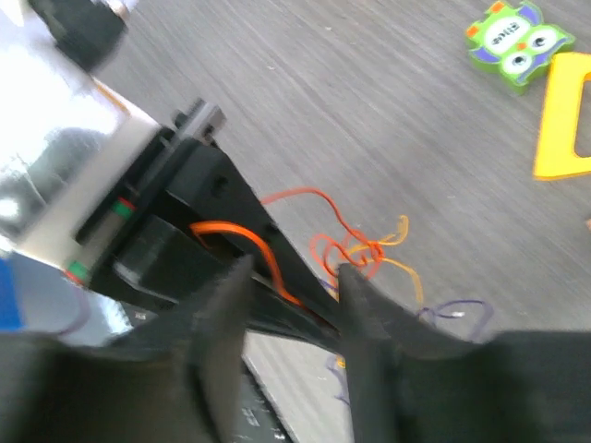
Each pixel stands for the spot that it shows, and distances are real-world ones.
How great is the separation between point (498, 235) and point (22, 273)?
2.128 feet

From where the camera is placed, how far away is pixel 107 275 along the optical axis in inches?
5.13

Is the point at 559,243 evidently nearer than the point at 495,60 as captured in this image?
Yes

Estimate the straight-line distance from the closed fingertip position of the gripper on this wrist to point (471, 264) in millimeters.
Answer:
223

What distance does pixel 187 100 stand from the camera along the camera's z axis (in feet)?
1.616

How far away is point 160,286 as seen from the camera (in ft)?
0.431

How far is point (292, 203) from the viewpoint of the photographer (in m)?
0.404

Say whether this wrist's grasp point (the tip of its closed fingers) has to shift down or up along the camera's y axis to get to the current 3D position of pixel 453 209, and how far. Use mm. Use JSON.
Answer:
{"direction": "up", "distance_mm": 27}

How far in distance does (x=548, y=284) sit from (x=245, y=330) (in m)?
0.263

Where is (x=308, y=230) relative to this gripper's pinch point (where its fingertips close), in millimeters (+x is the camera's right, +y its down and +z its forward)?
(15, -9, 242)

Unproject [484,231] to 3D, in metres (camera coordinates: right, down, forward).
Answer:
(0.152, 0.008, 0.318)

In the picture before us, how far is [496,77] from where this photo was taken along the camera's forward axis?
0.329m

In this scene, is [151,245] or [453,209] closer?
[151,245]

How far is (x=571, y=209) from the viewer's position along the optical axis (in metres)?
0.292

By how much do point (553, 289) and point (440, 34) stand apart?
0.236m

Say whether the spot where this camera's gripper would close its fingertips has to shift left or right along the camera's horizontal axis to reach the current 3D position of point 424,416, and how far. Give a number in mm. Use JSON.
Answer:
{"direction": "right", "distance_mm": 19}

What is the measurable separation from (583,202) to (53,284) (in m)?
0.631

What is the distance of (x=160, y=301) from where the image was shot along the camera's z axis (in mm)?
150

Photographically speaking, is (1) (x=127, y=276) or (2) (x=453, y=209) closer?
(1) (x=127, y=276)

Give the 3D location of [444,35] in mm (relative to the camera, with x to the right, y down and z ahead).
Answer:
(134, -167, 354)

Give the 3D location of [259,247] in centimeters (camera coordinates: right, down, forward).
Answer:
(-1.4, 1.0, 15.7)

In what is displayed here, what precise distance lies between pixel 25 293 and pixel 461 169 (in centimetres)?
62.2

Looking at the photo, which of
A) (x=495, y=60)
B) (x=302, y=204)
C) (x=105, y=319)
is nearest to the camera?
(x=495, y=60)

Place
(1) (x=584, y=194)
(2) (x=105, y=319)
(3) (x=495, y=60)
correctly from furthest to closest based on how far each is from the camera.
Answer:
(2) (x=105, y=319)
(3) (x=495, y=60)
(1) (x=584, y=194)

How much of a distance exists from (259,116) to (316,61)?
84 mm

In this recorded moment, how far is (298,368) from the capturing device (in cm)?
37.7

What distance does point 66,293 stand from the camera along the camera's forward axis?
21.65 inches
